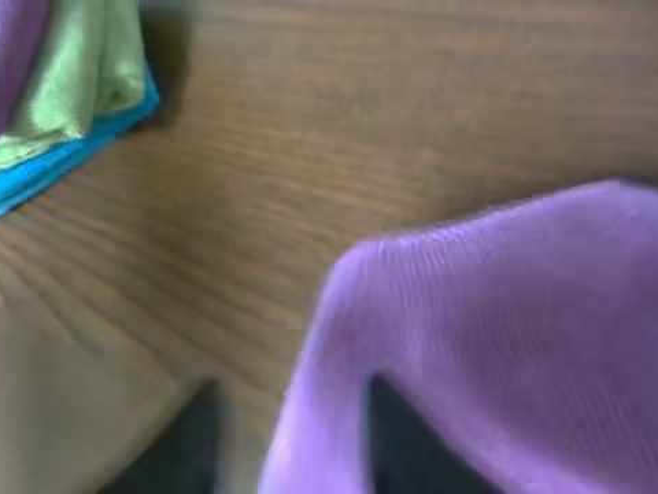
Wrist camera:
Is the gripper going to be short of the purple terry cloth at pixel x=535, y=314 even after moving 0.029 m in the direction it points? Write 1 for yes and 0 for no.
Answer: 1
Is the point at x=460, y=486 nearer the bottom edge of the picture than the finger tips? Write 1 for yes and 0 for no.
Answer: 1
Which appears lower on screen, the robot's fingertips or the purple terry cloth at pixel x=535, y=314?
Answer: the robot's fingertips
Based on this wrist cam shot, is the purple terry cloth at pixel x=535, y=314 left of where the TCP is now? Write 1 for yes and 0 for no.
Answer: 0
